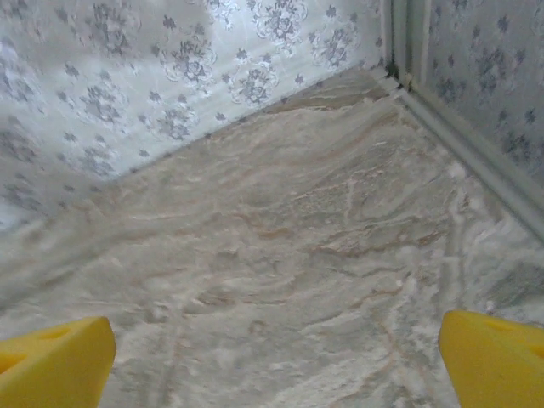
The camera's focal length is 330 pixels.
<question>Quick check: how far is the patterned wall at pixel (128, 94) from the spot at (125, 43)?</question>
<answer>2 inches.</answer>
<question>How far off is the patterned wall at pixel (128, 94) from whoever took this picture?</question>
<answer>15 inches.</answer>
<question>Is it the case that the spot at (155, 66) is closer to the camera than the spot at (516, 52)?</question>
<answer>No.</answer>
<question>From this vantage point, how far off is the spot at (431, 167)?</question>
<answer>13 inches.</answer>
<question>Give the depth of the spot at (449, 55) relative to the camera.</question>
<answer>15 inches.</answer>
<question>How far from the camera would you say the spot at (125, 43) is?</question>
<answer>14 inches.</answer>
